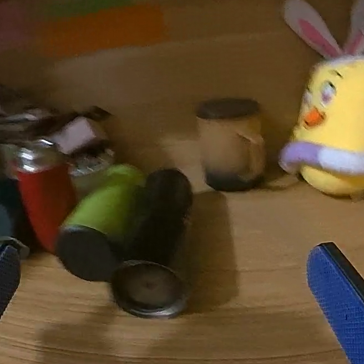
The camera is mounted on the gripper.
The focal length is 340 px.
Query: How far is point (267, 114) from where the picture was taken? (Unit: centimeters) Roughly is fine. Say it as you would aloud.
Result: Fifty-two centimetres
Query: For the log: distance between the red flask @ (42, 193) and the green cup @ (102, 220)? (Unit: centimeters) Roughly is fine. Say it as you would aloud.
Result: Eight centimetres
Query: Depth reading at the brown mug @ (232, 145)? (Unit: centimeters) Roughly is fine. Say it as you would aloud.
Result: Forty-four centimetres
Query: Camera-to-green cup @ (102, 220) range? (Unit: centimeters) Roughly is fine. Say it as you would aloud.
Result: Thirty-three centimetres
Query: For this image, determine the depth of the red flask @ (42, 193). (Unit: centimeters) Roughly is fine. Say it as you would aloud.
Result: Thirty-five centimetres
